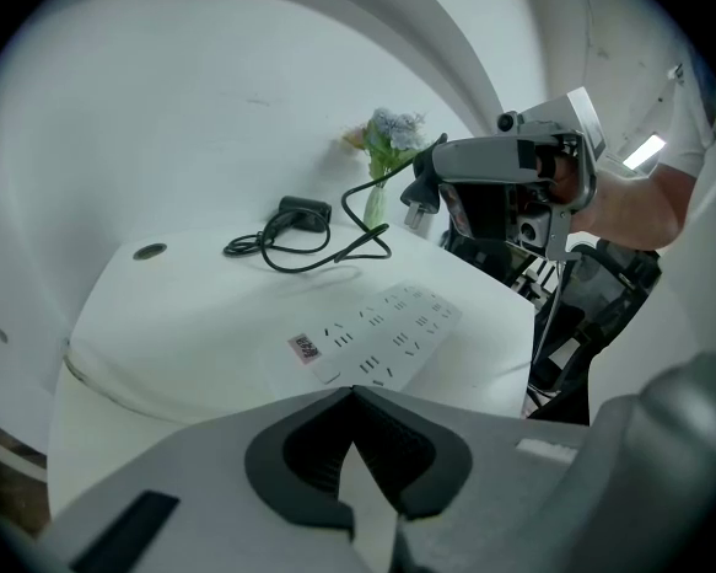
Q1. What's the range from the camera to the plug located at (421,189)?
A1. It's about 11.7 centimeters away.

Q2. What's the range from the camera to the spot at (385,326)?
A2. It's about 22.4 centimeters away.

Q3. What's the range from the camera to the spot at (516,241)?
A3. It's about 16.9 centimeters away.

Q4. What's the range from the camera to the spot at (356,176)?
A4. It's about 55.6 centimeters away.

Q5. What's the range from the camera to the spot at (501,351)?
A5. It's about 23.6 centimeters away.

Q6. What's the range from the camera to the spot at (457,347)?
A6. It's about 22.3 centimeters away.

